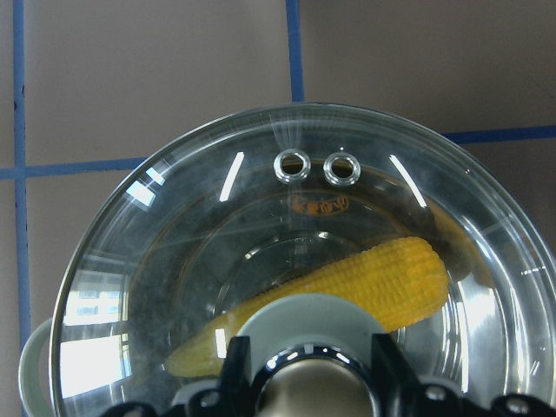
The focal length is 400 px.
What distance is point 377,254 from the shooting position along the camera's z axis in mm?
234

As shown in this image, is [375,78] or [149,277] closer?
[149,277]

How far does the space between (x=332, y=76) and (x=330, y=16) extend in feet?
0.17

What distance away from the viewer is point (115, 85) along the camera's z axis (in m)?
0.34

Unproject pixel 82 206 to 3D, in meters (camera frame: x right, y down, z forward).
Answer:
(-0.170, 0.000, 0.340)

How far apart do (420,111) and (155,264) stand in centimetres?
23.8

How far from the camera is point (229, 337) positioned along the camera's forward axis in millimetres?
254

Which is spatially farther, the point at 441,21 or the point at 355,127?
the point at 441,21

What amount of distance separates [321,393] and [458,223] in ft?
0.44

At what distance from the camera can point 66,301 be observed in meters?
0.20

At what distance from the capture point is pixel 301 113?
22.1cm

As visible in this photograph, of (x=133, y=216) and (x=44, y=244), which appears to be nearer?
(x=133, y=216)

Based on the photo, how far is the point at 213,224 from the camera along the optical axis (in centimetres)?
26.0

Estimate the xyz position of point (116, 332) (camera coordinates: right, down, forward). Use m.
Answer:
(-0.094, 0.071, 0.226)

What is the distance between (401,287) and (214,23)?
0.27 metres

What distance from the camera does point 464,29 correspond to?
0.33 metres

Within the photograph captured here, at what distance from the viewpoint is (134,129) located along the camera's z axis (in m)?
0.34
